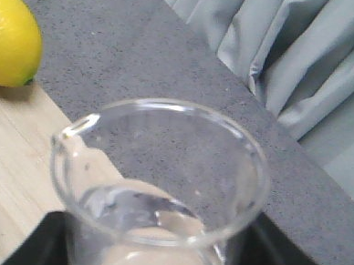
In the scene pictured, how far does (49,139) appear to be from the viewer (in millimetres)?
335

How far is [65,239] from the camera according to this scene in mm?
107

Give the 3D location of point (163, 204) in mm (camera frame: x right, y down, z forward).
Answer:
(-4, 24, 150)

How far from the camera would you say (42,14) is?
46.5 centimetres

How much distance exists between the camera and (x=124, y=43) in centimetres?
52.3

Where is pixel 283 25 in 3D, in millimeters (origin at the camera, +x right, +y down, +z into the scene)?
(131, -134, 559)

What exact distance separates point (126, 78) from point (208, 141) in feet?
1.179

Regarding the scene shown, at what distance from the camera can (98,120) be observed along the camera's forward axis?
12.0 cm

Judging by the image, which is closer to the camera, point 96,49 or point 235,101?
point 96,49

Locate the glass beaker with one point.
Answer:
(159,215)

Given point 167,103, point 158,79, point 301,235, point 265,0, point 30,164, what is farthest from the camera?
point 265,0

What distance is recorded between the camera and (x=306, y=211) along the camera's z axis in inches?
20.08

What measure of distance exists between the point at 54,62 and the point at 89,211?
328 mm

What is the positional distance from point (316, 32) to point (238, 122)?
0.142m

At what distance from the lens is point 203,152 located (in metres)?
0.133

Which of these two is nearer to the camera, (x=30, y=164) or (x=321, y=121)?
(x=30, y=164)

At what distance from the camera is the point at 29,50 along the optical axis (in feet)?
1.033

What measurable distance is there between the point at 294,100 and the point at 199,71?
13.5 centimetres
